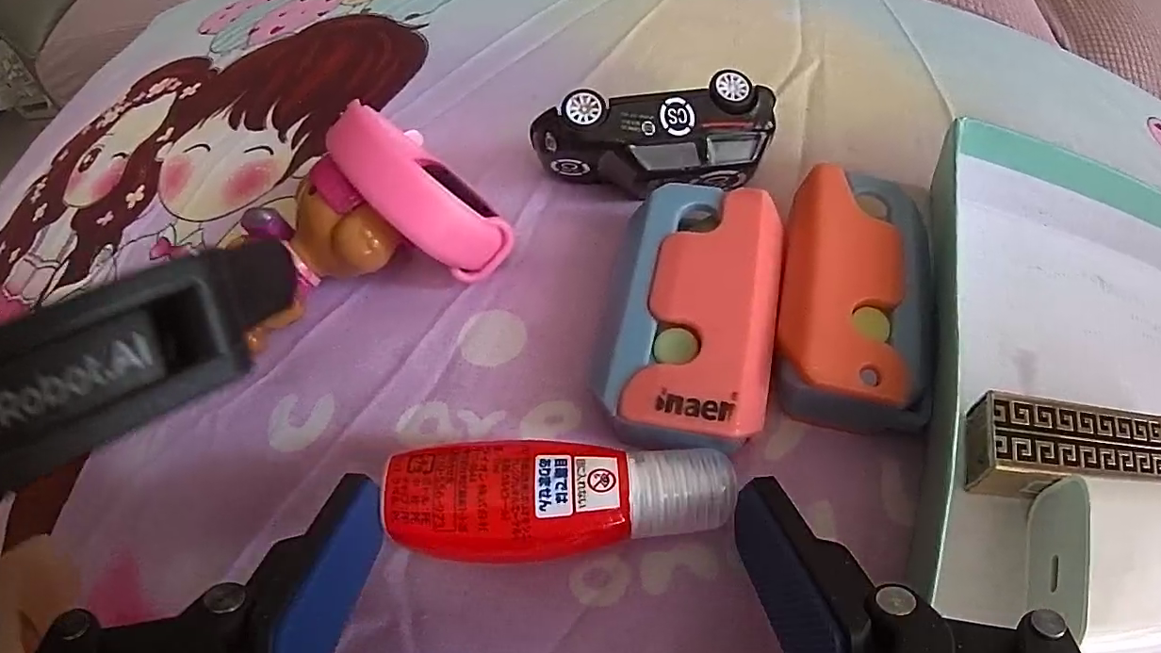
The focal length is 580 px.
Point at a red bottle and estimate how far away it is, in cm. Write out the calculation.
Location: (487, 501)
Edges: (558, 442), (561, 556)
Apparent size = sqrt((561 - 558)**2 + (556 - 442)**2) = 114 px
Actual size ~ 2.4 cm
Depth = focal length * actual size / apparent size = 580 * 2.4 / 114 = 12.2 cm
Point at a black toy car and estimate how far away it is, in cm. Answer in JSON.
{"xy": [708, 136], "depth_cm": 15.4}
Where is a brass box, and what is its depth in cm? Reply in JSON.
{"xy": [1022, 442], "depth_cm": 9.9}
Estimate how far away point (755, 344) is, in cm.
12.7
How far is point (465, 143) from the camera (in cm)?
20.0
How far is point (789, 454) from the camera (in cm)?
13.0
